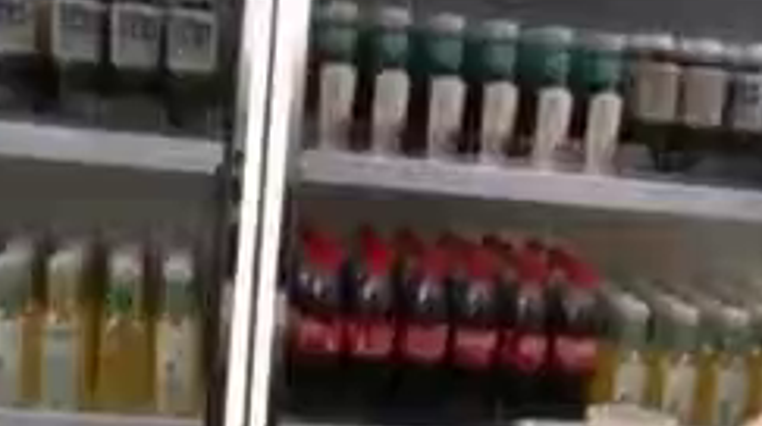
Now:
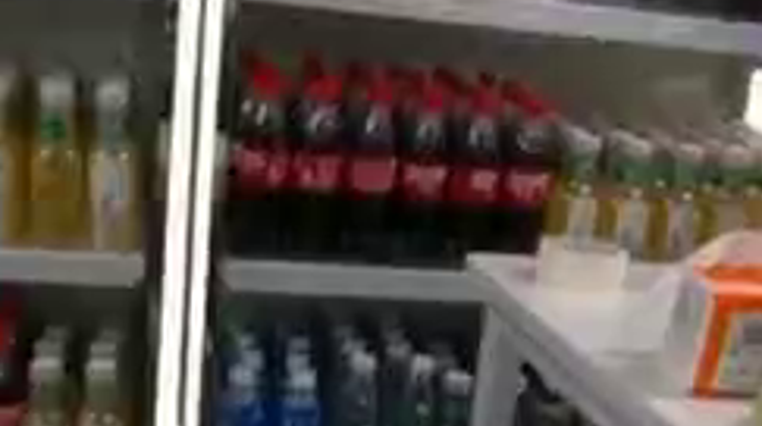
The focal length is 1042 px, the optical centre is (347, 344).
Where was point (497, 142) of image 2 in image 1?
[544, 310]
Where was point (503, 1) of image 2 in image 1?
[547, 178]
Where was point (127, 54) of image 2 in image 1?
[192, 230]
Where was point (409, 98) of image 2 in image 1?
[459, 267]
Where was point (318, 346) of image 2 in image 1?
out of view
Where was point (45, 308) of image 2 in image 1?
out of view
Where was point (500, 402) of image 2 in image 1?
out of view
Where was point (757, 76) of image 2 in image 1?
out of view
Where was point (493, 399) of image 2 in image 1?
out of view
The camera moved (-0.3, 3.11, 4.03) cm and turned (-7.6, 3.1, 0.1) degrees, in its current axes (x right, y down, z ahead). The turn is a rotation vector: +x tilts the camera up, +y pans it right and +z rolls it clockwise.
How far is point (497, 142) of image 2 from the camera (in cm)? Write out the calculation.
Match in image 1: (544, 310)
Lens distortion: small
With the camera's turn undone = (544, 310) rotated by (7.6, -3.1, -0.1) degrees = (488, 171)
Shift in y = 171 − 142 = 29 px
Pixels from centre = 171 − 344 = -173 px
Depth = (focal length × move down − pixels from centre × move ahead) ÷ shift = (1042 × 3.11 − (-173) × 4.03) ÷ 29 = (3240.62 − (-697.19)) ÷ 29 = 3937.81 ÷ 29 = 135.8 cm
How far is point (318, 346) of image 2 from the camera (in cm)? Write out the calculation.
Match in image 1: out of view, so can't triangulate
Depth by eye ≈ 152.6 cm
